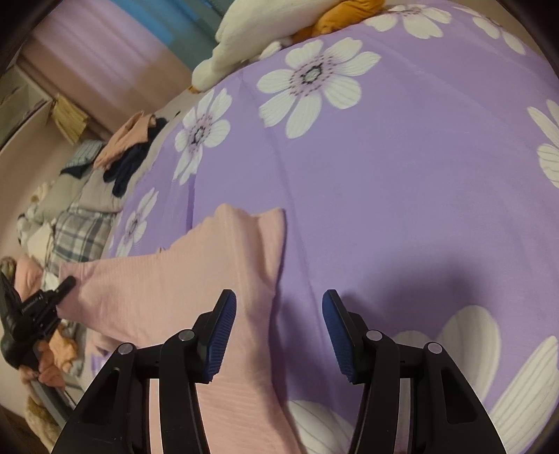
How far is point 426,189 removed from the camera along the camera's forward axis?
13.5cm

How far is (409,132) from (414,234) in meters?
0.107

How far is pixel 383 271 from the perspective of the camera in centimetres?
13.4

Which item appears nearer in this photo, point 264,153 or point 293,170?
point 293,170

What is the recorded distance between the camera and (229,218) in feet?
0.715

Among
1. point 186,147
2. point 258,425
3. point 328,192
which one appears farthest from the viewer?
point 186,147

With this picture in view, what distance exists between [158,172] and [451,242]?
0.692 m

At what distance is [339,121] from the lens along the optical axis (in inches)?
8.59

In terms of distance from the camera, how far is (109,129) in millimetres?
1076

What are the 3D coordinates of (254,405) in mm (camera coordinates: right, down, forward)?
(-18, 123, 127)

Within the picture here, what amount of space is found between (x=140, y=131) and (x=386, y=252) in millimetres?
798

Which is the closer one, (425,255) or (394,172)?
(425,255)

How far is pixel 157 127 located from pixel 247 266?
29.11 inches

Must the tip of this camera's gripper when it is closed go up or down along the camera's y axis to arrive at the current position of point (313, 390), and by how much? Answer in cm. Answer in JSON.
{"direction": "down", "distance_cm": 6.6}

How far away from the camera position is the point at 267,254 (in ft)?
0.631

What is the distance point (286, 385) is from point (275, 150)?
26.5 cm

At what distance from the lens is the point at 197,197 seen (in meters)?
0.341

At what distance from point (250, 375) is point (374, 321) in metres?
0.097

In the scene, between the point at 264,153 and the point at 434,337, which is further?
the point at 264,153

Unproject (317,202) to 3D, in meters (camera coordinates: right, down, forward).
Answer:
(0.035, -0.035, 0.193)

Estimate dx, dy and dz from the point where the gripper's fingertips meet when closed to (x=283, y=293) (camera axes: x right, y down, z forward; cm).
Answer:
(0.3, 0.6, 4.2)

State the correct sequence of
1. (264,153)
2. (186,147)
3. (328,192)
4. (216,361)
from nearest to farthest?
(216,361)
(328,192)
(264,153)
(186,147)

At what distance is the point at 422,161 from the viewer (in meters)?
0.144

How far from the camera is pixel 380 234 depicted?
0.146 m

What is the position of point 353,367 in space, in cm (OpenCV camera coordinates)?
(2.6, 4.4, 6.3)

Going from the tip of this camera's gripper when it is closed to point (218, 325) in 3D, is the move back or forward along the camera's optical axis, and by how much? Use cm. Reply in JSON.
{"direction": "back", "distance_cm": 4.0}

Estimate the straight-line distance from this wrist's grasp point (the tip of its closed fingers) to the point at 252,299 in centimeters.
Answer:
4.2
